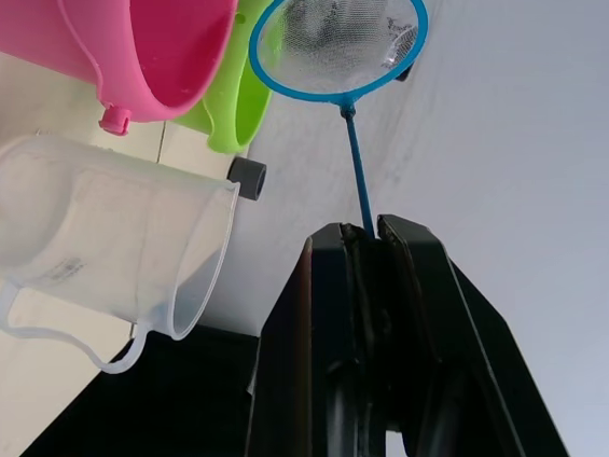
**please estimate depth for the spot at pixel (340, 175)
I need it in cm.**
72.7cm

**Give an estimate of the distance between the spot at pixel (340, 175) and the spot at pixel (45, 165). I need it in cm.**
55.1cm

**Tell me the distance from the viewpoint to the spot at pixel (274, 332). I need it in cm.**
6.3cm

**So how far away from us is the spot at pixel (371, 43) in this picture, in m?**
0.174m

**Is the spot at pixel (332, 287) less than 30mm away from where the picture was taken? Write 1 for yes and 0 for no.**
0

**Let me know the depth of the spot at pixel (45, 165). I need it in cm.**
21.5cm

